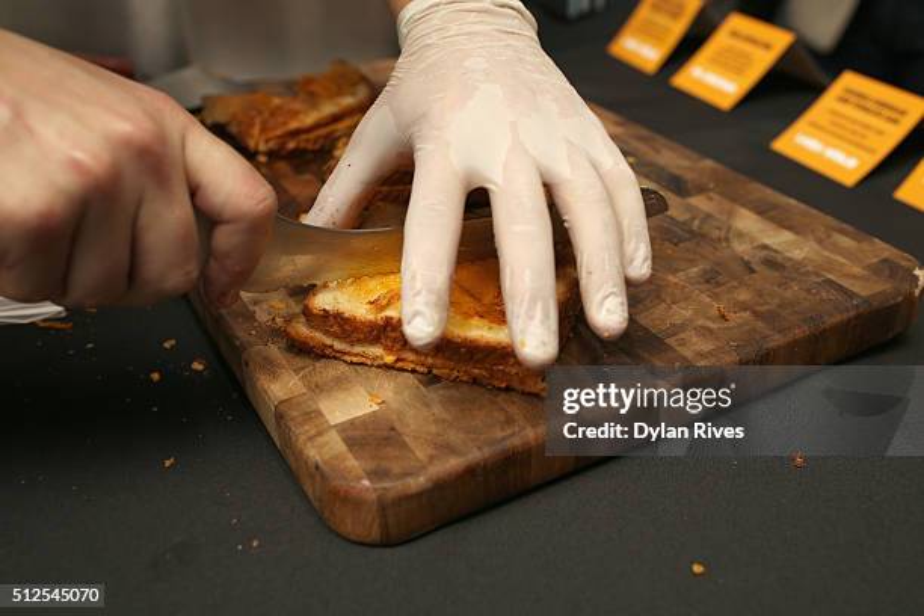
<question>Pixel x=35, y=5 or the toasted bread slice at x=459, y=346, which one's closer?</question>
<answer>Between the toasted bread slice at x=459, y=346 and pixel x=35, y=5, the one more in the foreground is the toasted bread slice at x=459, y=346.</answer>
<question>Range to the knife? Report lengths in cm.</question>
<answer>The knife lies at roughly 66.9 centimetres from the camera.</answer>
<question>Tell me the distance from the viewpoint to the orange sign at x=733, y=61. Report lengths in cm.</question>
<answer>The distance from the camera to the orange sign at x=733, y=61 is 103.9 centimetres.</answer>
